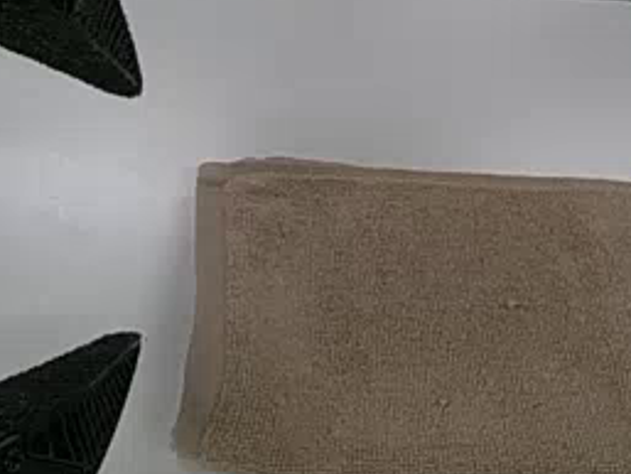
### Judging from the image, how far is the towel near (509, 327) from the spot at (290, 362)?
Somewhere around 10.8 cm.

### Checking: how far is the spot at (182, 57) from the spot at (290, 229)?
The distance is about 15.6 cm.

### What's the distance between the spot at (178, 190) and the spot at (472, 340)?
Just about 17.6 cm.

